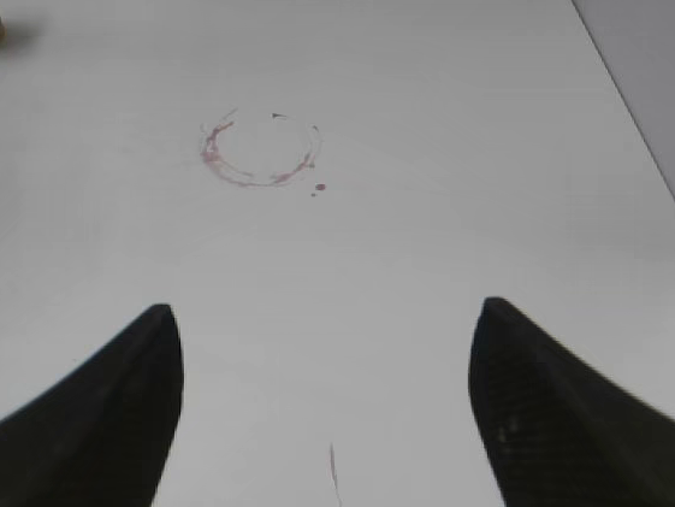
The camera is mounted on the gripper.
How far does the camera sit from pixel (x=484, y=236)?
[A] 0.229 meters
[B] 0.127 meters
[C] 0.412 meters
C
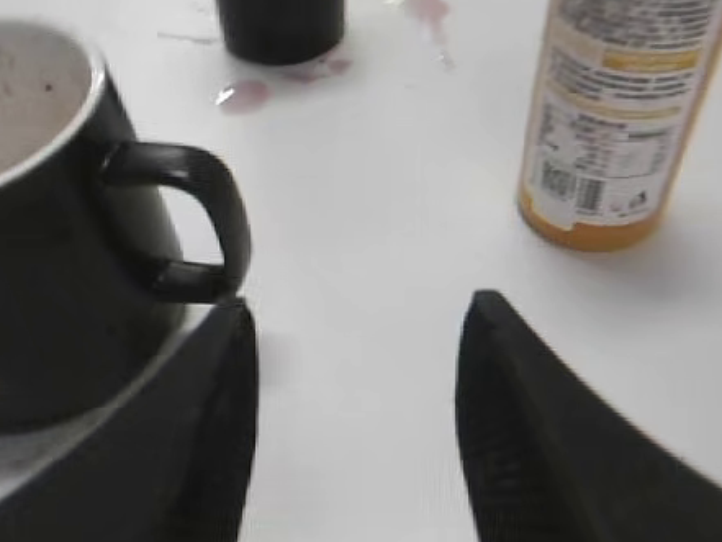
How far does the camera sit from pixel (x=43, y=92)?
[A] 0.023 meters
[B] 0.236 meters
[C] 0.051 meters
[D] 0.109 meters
B
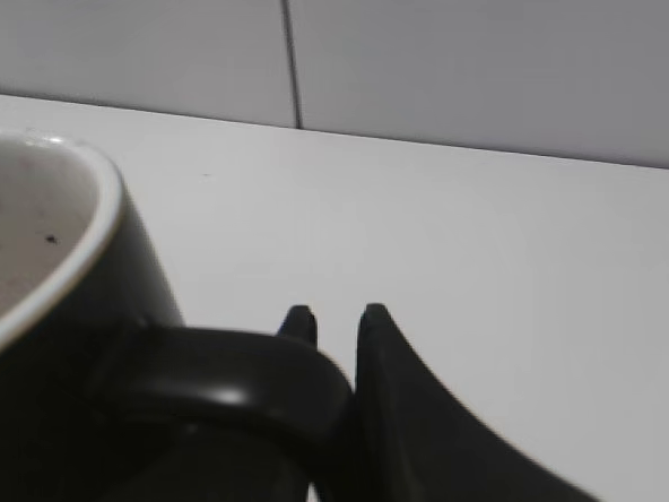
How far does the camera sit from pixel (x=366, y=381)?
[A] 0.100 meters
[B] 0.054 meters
A
